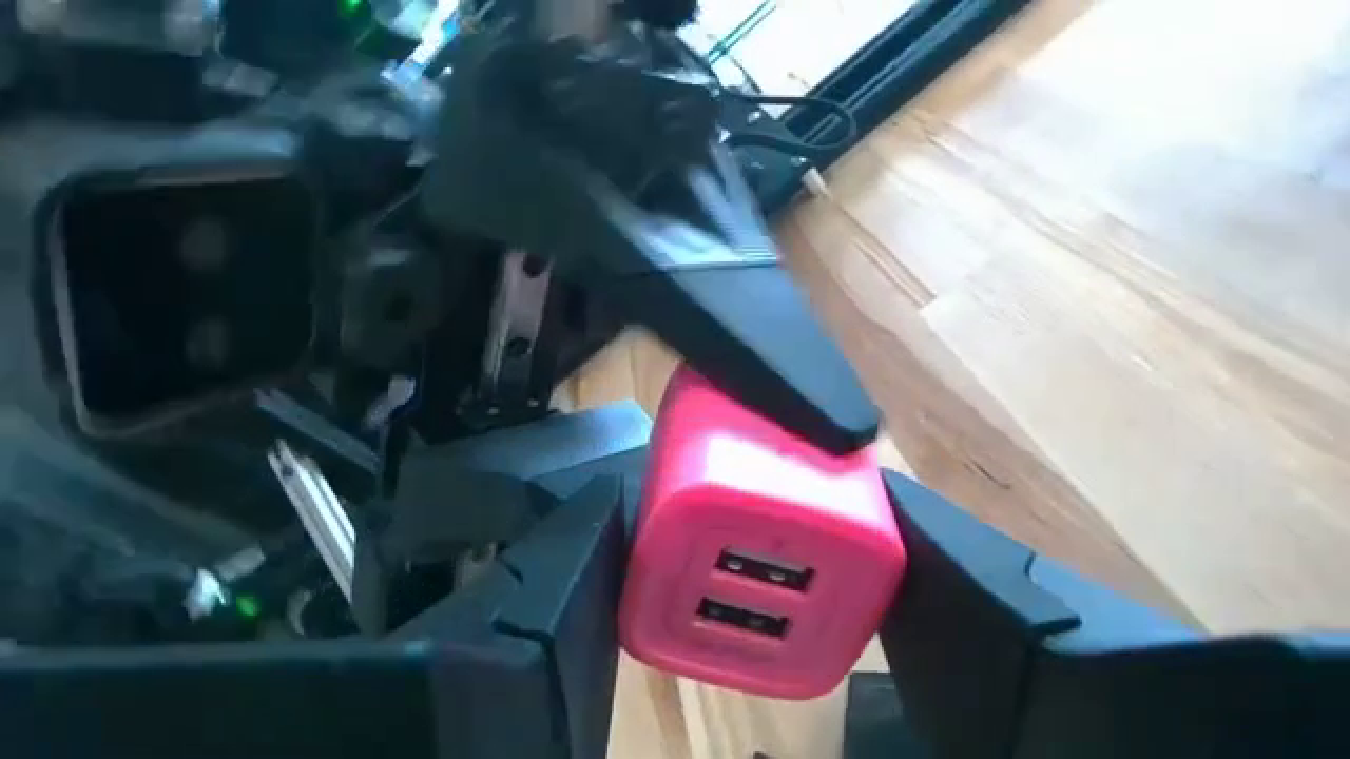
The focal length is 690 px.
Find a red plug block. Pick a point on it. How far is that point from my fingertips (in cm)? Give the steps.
Where the fingertips would meet: pixel (755, 495), depth: about 10.9 cm
Red plug block: pixel (766, 566), depth: about 8.5 cm
Forward = object depth - fingertip depth = 8.5 - 10.9 = -2.4 cm
Right of the fingertips: about -0.1 cm
Down from the fingertips: about 0.5 cm
Straight-line distance = sqrt(forward^2 + right^2 + down^2) = sqrt((-2.4)^2 + (-0.1)^2 + 0.5^2) = 2.5 cm
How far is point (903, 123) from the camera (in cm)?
44.3
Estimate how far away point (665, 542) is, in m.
0.085
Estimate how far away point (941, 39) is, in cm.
44.3
